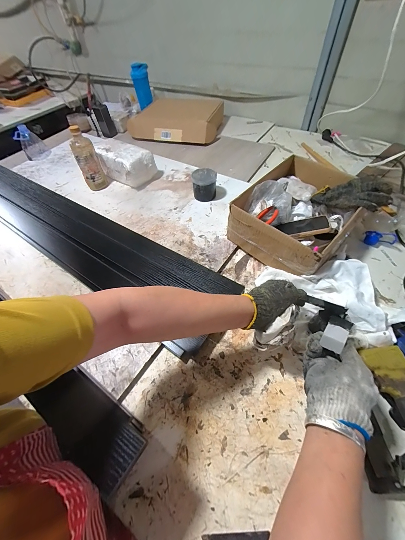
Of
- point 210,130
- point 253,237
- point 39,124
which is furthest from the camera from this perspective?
point 39,124

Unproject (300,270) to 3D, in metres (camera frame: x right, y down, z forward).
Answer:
(0.226, 0.002, 0.502)

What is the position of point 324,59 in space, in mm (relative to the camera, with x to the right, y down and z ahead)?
(466, -806, 833)

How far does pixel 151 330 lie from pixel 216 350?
0.216 meters

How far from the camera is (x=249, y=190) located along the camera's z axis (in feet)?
1.876

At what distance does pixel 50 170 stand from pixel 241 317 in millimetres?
1159

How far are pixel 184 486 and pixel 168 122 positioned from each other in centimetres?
123.7

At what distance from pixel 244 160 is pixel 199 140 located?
0.831ft

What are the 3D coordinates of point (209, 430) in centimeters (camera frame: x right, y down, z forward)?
(1.3, 27.6, 37.6)

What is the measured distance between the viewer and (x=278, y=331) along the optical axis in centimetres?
36.0

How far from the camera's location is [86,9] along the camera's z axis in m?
1.263

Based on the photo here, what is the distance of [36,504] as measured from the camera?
18.7 centimetres

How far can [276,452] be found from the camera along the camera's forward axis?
0.355 m

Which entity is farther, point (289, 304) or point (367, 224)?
point (367, 224)

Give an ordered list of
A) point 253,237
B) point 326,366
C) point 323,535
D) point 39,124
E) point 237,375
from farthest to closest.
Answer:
point 39,124
point 253,237
point 237,375
point 326,366
point 323,535

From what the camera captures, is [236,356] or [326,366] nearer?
[326,366]

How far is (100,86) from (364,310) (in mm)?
2502

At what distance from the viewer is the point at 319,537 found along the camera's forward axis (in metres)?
0.193

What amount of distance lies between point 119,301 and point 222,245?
406 mm

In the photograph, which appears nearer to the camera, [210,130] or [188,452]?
[188,452]

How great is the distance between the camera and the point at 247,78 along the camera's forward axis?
3.484ft

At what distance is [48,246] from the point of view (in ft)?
2.147

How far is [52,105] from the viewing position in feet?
6.176
